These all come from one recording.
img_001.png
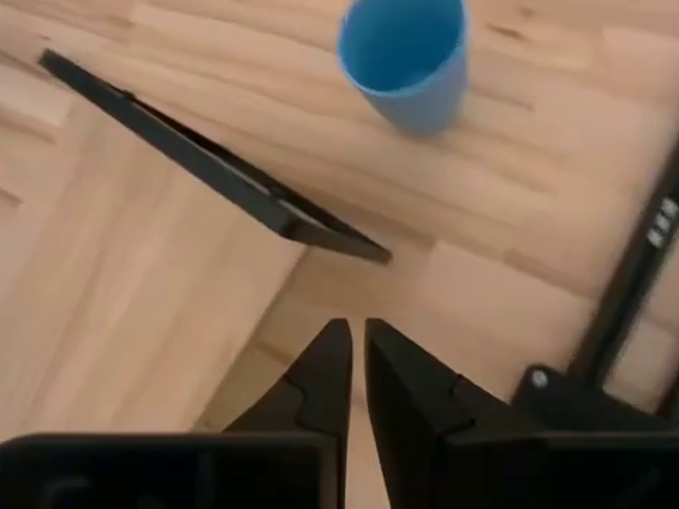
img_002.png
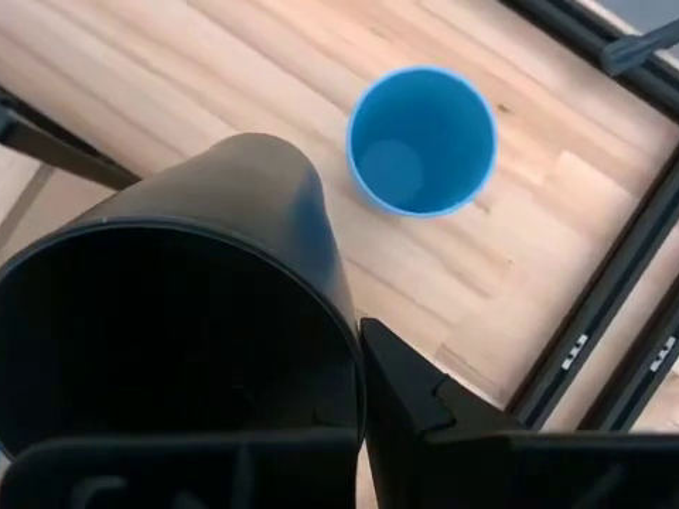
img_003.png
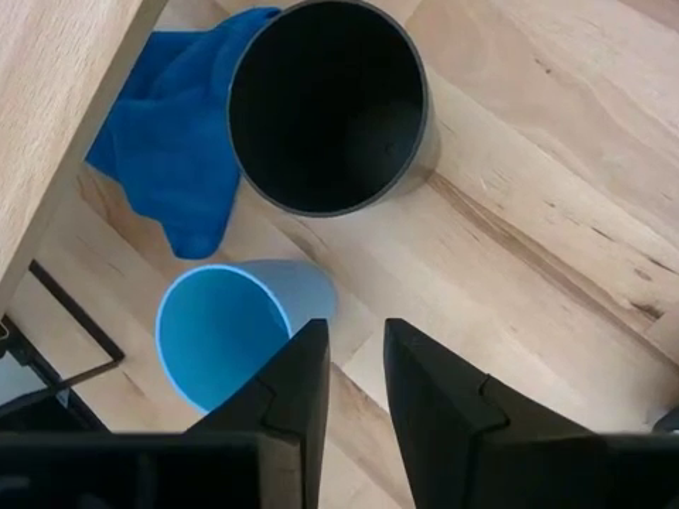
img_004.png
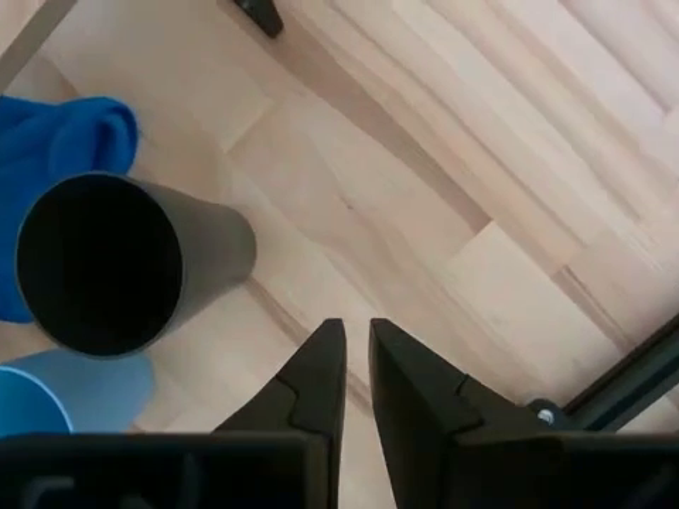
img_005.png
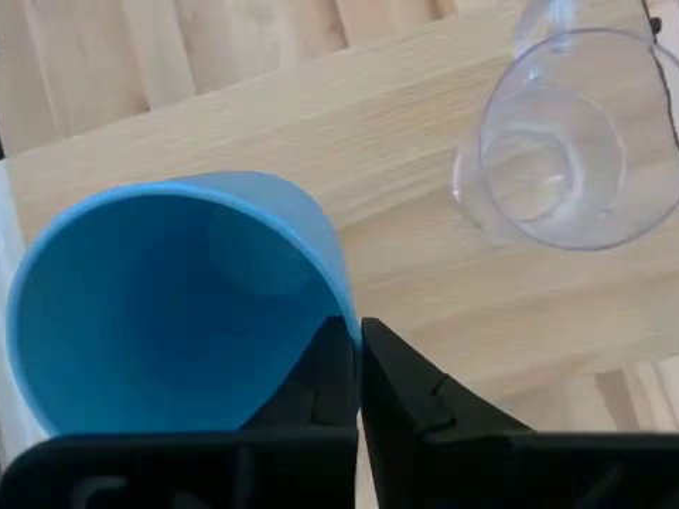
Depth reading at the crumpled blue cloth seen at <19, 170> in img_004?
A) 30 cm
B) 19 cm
A) 30 cm
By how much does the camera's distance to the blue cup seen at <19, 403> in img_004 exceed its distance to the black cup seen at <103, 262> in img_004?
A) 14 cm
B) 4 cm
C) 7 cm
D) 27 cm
B) 4 cm
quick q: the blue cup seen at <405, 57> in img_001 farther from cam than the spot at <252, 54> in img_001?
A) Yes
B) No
B) No
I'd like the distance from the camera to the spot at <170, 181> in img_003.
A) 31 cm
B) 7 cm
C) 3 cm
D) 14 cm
A) 31 cm
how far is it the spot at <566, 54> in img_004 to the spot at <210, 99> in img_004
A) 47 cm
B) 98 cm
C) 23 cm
C) 23 cm
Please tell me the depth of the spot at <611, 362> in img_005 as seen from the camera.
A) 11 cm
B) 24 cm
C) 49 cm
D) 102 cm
B) 24 cm
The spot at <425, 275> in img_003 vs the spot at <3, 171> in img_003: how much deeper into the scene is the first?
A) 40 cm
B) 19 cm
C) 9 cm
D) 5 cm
C) 9 cm
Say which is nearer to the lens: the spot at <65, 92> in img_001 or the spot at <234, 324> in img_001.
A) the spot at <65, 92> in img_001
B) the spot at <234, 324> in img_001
B) the spot at <234, 324> in img_001
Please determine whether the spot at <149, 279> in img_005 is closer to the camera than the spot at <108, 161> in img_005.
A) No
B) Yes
B) Yes
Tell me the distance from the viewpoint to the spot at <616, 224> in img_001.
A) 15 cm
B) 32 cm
B) 32 cm
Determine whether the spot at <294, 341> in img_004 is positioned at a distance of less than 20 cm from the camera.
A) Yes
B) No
B) No
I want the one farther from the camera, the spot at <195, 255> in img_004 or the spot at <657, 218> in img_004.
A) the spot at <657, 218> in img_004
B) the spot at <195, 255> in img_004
A) the spot at <657, 218> in img_004
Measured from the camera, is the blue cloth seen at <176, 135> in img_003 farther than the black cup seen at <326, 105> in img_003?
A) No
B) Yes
B) Yes
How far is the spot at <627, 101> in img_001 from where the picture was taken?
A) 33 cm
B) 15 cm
A) 33 cm
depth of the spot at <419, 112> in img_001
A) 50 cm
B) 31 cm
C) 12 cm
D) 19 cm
B) 31 cm
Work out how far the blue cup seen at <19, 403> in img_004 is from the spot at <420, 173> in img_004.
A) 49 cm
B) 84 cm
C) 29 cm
C) 29 cm
